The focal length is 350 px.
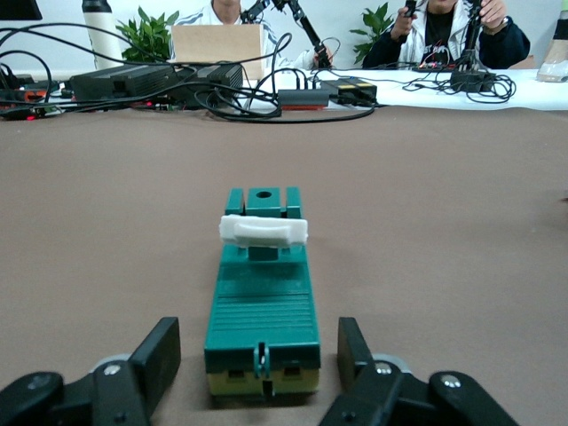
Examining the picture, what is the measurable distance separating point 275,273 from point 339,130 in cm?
36.5

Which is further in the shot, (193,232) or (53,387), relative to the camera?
(193,232)

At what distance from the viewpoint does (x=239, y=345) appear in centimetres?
12.5

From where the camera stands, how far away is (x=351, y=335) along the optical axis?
0.445 feet

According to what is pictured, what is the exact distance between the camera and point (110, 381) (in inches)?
4.09

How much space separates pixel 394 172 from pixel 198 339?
25.8 centimetres

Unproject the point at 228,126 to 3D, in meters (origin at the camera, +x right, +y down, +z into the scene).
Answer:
(-0.086, -0.133, 0.507)

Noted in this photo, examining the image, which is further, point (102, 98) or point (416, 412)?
point (102, 98)

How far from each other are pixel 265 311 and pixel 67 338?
10.3 cm

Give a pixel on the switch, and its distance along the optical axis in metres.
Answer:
(264, 311), 0.140 metres

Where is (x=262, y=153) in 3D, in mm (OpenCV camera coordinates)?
(-28, -73, 399)

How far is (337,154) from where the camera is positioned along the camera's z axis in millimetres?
397

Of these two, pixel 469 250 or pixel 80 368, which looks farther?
pixel 469 250

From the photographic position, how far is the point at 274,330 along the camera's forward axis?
131 millimetres

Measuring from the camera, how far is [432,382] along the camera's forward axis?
0.103 m

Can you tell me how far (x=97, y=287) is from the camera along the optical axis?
19.8 centimetres

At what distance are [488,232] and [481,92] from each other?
676 millimetres

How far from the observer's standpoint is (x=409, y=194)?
0.302 m
